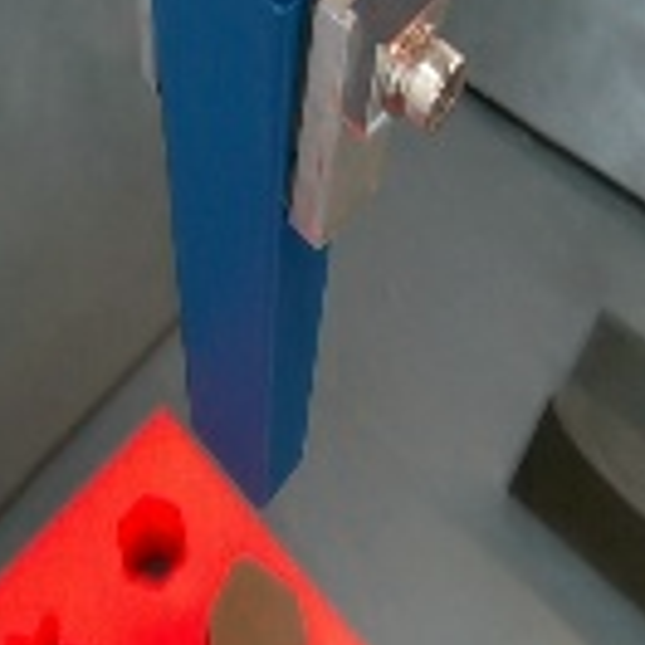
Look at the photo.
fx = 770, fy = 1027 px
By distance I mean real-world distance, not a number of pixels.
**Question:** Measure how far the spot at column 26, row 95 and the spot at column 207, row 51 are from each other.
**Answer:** Approximately 343 mm.

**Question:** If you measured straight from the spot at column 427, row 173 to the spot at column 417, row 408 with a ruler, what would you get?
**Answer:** Approximately 163 mm.

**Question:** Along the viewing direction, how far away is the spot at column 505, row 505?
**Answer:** Approximately 478 mm.

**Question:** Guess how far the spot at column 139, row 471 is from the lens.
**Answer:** Approximately 399 mm.

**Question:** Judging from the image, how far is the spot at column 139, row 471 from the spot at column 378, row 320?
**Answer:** Approximately 198 mm.

